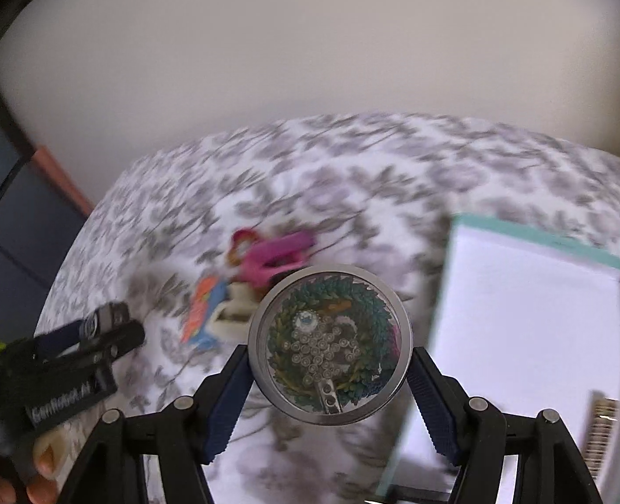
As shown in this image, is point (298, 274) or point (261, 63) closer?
point (298, 274)

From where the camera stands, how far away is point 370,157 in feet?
1.063

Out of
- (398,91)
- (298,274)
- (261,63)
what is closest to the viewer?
(298,274)

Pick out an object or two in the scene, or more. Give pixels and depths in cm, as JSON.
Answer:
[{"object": "round metal tin", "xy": [329, 346], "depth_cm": 10.5}, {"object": "van", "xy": [108, 319], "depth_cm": 13.8}]

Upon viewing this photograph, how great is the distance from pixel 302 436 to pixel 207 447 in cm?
14.6

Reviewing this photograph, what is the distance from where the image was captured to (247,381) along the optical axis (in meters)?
0.100

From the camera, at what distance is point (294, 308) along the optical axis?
0.376 feet

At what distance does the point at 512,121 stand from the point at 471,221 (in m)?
0.270

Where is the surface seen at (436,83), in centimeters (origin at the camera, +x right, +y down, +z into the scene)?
(18.4, -26.3, 32.2)

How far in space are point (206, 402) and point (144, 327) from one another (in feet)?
0.907

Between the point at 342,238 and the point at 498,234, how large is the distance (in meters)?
0.152

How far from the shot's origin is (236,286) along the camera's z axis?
0.771 feet

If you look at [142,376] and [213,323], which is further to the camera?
[142,376]

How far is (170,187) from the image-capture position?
459mm

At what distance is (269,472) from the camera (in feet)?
0.525

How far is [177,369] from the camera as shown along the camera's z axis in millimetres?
238

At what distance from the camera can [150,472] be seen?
0.174 meters

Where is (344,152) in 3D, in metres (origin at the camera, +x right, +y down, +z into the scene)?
(0.045, -0.134, 0.347)
